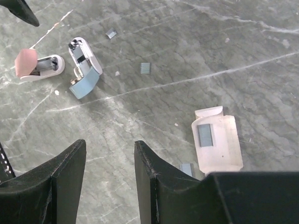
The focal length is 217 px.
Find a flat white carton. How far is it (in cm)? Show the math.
Pixel: (217, 140)
Edges: (195, 144), (237, 136)
Span in pixels = sqrt((237 - 195)^2 + (144 - 136)^2) = 43 px
True span ≈ 4.3 cm
Depth = focal length * true span / span in pixels = 217 * 4.3 / 43 = 21.7 cm
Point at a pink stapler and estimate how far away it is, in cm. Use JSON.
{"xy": [36, 64], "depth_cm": 30.0}
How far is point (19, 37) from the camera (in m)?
0.336
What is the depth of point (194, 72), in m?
0.248
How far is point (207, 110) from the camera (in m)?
0.233
